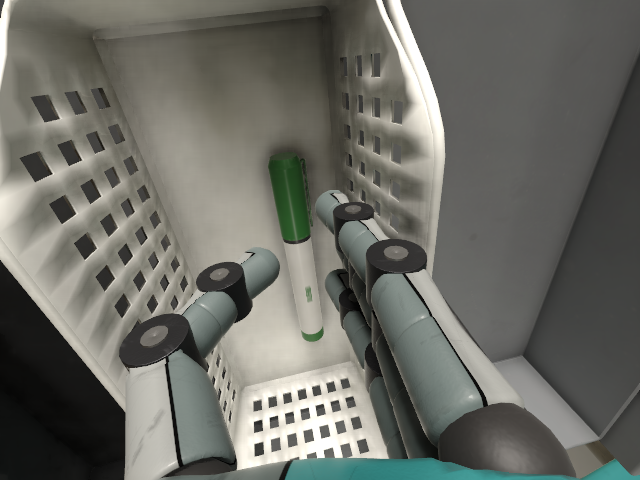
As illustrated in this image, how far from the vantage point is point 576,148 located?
0.662 feet

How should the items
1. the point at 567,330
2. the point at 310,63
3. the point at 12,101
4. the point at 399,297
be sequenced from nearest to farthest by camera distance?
the point at 399,297, the point at 12,101, the point at 310,63, the point at 567,330

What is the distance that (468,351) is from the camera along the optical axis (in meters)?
0.050

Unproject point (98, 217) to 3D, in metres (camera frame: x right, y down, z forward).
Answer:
(-0.083, -0.008, 0.111)

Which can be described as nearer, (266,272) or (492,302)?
(266,272)

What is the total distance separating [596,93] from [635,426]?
9.64 inches

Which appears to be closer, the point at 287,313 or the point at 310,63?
the point at 310,63

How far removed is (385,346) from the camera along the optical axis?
2.99 inches

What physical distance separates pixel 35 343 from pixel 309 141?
223 mm

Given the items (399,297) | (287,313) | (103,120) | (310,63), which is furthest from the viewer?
(287,313)

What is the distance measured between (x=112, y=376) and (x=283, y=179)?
0.108 meters

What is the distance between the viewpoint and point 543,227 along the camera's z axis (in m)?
0.233

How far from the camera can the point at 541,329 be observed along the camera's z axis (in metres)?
0.289

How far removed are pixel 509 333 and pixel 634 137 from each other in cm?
19.3

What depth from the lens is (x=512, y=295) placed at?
267mm

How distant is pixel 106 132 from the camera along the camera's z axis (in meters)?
0.123

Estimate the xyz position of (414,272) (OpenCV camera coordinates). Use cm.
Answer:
(2.2, 0.7, 6.7)

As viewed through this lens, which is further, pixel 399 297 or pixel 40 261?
pixel 40 261

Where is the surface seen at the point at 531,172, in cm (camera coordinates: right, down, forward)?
(14.6, -4.7, 20.4)

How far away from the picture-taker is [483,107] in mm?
175

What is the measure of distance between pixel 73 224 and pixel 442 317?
0.116m

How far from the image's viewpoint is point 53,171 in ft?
0.310

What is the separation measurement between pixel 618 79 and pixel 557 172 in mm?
60
